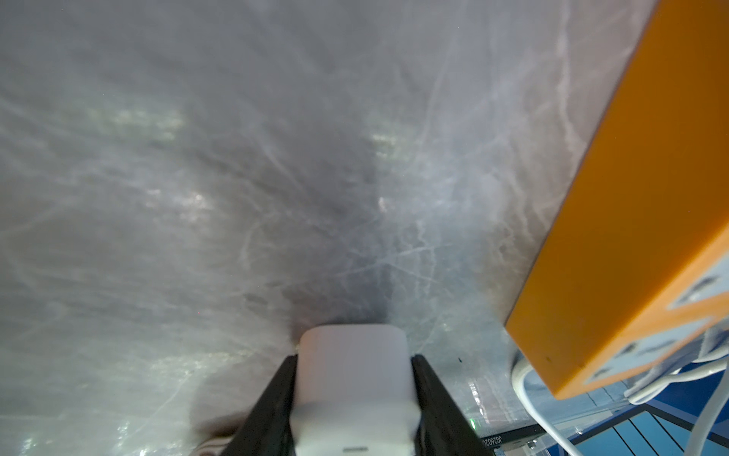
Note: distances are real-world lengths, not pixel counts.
Distance (the spot at (400, 272), the spot at (306, 301)):
3 cm.
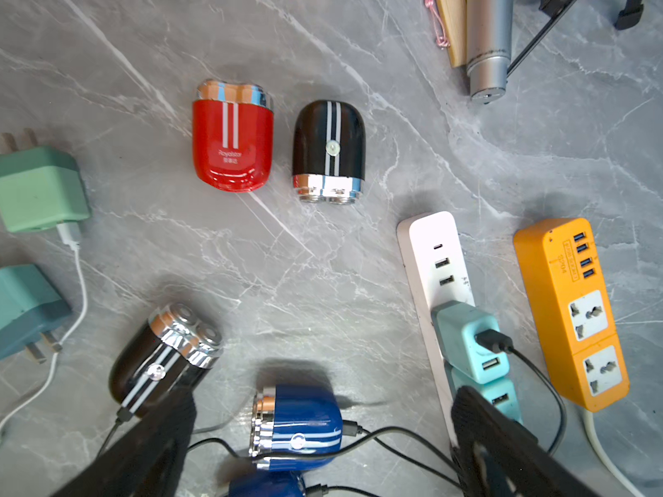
Distance (the spot at (124, 305), the spot at (177, 348)):
6 cm.
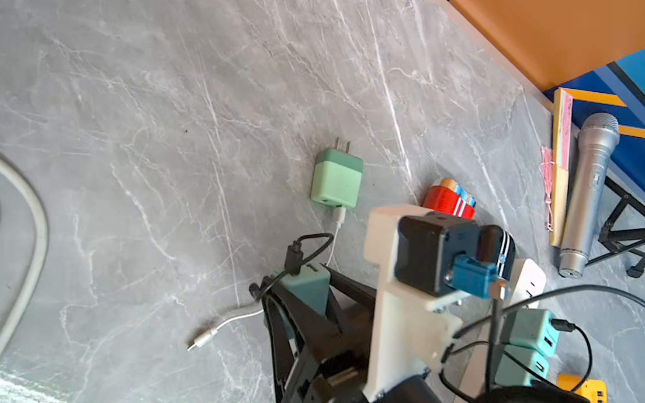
Distance (the spot at (562, 205), the spot at (344, 30)):
37 cm.
